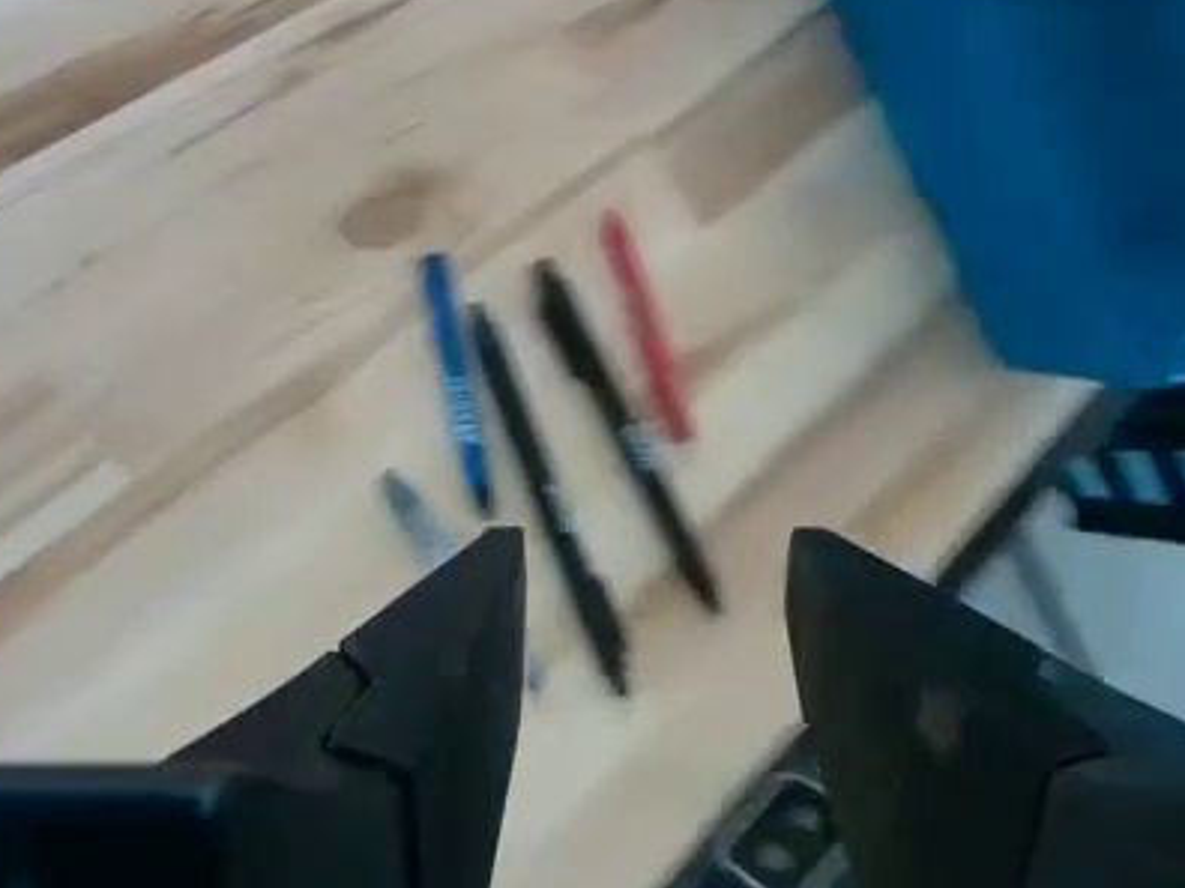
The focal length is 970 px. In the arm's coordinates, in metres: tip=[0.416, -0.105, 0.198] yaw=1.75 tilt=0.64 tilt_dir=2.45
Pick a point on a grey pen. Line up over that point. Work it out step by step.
Grey pen: at (402, 503)
Going straight down, the gripper lands at: (276, 501)
Gap right in the picture ≈ 0.039 m
Gap up in the picture ≈ -0.001 m
Picture right, in the arm's axes = (cos(yaw), sin(yaw)) = (cos(1.75), sin(1.75)) = (-0.178, 0.984)
Picture up, in the arm's axes = (-sin(yaw), cos(yaw)) = (-0.984, -0.178)
Move = gap right * picture right + gap up * picture up = 0.039 * (-0.178, 0.984) + (-0.001) * (-0.984, -0.178) = (-0.006, 0.039) m
New position = tip + move = (0.416, -0.105) + (-0.006, 0.039) = (0.410, -0.066) m
Distance to move = sqrt((-0.006)^2 + 0.039^2) = 0.039 m
Lined up already (within 0.02 m)? 0.039 >= 0.02, so no
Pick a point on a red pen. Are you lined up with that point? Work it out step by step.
Red pen: at (620, 249)
Going straight down, the gripper lands at: (276, 501)
Gap right in the picture ≈ 0.117 m
Gap up in the picture ≈ 0.087 m
Picture right, in the arm's axes = (cos(yaw), sin(yaw)) = (cos(1.75), sin(1.75)) = (-0.178, 0.984)
Picture up, in the arm's axes = (-sin(yaw), cos(yaw)) = (-0.984, -0.178)
Move = gap right * picture right + gap up * picture up = 0.117 * (-0.178, 0.984) + 0.087 * (-0.984, -0.178) = (-0.106, 0.100) m
New position = tip + move = (0.416, -0.105) + (-0.106, 0.100) = (0.310, -0.005) m
Distance to move = sqrt((-0.106)^2 + 0.100^2) = 0.146 m
Lined up (within 0.02 m)? 0.146 >= 0.02, so no
